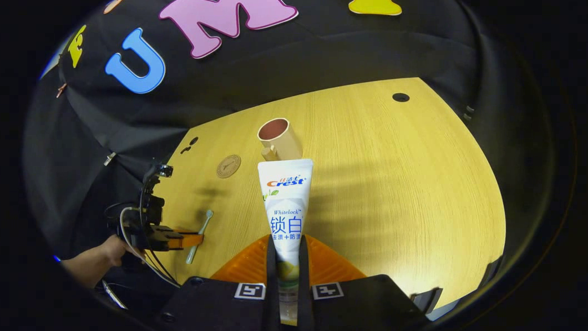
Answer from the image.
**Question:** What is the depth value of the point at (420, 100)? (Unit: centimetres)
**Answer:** 40.1 centimetres

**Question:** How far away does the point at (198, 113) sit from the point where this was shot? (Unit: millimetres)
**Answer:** 690 millimetres

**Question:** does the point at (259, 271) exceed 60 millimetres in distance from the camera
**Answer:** yes

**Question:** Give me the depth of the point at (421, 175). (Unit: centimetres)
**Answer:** 28.4 centimetres

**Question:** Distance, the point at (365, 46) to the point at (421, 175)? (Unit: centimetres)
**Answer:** 43.9 centimetres

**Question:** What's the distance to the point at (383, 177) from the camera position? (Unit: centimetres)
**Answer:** 32.0 centimetres

